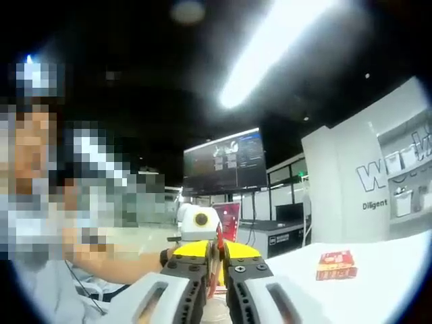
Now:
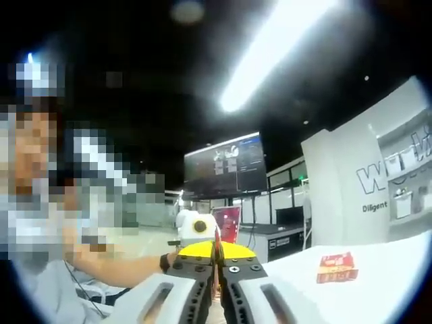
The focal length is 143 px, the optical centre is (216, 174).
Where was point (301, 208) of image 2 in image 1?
[301, 204]
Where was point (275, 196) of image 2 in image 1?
[275, 192]
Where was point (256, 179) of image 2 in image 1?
[255, 175]
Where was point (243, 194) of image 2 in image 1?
[243, 190]
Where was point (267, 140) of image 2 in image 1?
[267, 136]
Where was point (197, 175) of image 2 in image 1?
[196, 171]
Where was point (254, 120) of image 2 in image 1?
[253, 117]
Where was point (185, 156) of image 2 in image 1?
[185, 152]
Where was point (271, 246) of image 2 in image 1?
[270, 242]
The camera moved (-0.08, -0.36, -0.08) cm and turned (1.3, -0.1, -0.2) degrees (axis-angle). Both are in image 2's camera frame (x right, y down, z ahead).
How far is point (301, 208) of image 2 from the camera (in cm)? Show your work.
In image 1: (301, 204)
Lens distortion: too large to triangulate
Estimated depth ≈ 285.7 cm
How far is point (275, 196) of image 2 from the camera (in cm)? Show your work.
In image 1: (275, 192)
Lens distortion: small
Without the rotation = (275, 192) rotated by (-1.3, 0.1, 0.2) degrees = (275, 196)
Shift in x = 275 − 275 = 0 px, too small to triangulate
Estimated depth ≈ 442.5 cm
